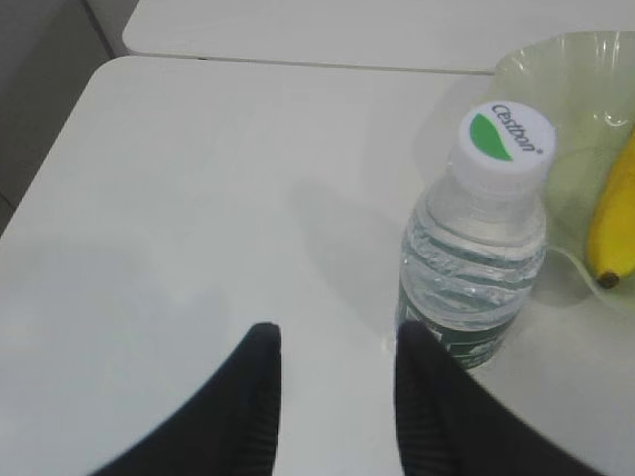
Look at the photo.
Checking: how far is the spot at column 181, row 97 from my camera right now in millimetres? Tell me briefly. Approximately 453 millimetres.
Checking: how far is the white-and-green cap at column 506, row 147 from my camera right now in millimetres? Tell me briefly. Approximately 170 millimetres.
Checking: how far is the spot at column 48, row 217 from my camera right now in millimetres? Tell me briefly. Approximately 395 millimetres.
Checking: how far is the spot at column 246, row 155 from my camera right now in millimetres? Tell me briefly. Approximately 413 millimetres.
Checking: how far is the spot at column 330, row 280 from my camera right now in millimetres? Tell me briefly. Approximately 350 millimetres.
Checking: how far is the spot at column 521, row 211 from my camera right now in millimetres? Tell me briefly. Approximately 190 millimetres.
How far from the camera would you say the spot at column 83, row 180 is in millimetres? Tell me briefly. Depth: 411 millimetres.
